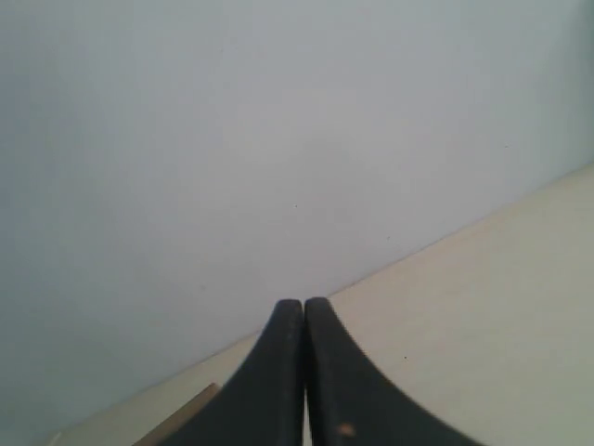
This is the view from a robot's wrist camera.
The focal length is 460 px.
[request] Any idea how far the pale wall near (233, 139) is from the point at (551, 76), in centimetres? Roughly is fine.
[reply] Estimated: 42 centimetres.
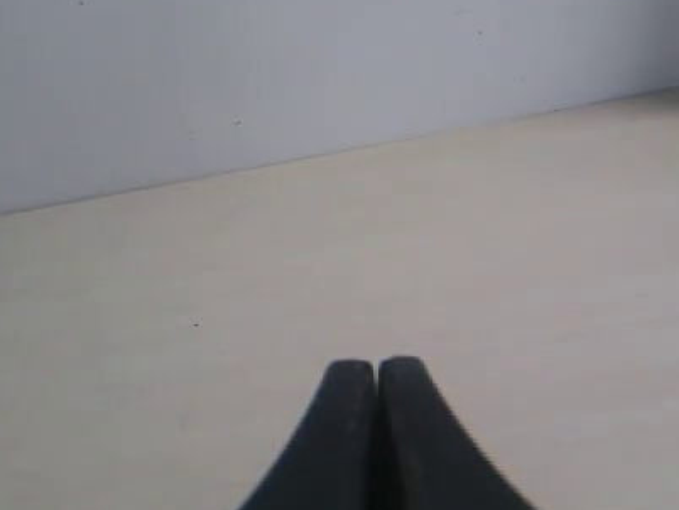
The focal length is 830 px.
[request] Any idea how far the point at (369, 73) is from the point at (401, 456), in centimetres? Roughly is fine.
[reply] Estimated: 57 centimetres.
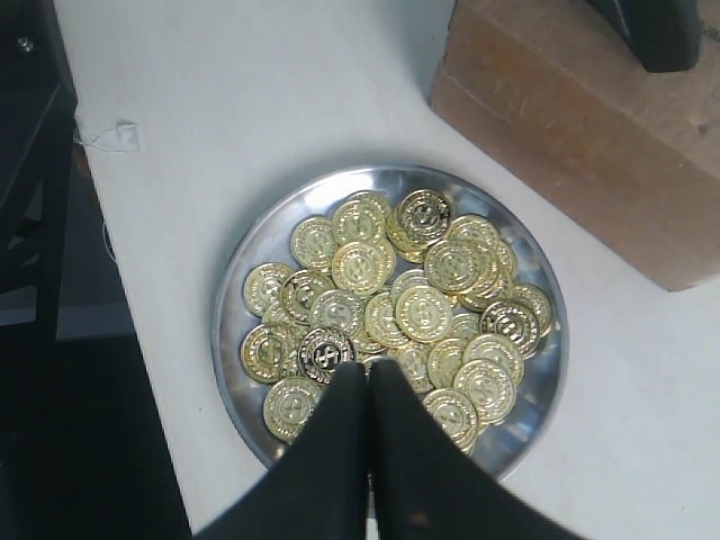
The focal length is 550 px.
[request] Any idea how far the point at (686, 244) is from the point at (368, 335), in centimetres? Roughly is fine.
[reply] Estimated: 18 centimetres.
